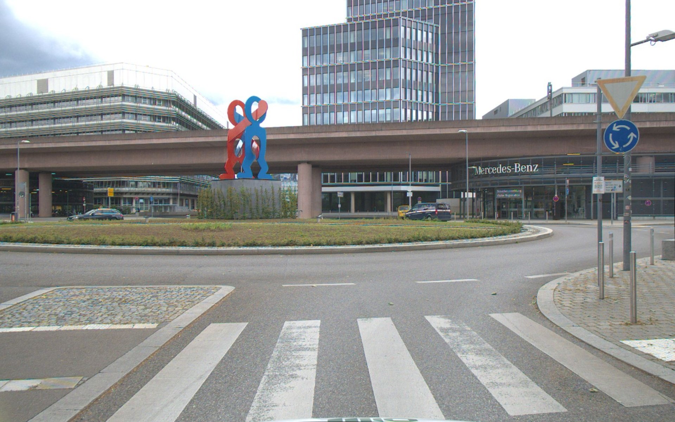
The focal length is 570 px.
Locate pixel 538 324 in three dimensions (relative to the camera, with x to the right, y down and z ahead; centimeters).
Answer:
(261, 148, 756)

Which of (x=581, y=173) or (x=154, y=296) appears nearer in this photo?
(x=154, y=296)

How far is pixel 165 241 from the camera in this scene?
64.6 ft

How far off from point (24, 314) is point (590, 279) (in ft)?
33.1

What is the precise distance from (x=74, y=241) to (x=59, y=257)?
358 cm

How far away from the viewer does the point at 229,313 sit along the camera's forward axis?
8236 mm

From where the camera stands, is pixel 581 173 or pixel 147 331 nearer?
pixel 147 331

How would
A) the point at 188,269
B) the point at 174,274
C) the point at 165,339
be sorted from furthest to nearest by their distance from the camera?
the point at 188,269, the point at 174,274, the point at 165,339

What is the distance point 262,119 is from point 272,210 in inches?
221

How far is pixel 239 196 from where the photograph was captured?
33.3m

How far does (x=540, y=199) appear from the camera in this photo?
71729mm

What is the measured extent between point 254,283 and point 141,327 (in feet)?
16.1

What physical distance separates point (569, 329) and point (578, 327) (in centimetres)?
11

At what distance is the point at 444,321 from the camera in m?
7.73

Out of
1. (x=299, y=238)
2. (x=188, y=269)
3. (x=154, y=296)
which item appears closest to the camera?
(x=154, y=296)

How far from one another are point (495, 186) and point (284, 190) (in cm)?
4268

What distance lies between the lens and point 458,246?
69.5 feet

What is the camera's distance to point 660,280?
1102cm

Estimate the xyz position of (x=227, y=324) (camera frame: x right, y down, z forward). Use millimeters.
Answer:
(-1515, 1463, 7468)

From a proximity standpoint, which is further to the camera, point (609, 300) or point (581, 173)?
point (581, 173)

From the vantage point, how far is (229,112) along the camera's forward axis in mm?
36518

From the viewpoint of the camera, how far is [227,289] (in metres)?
10.9

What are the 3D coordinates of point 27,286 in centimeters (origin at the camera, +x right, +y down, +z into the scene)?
(-638, 152, 1149)
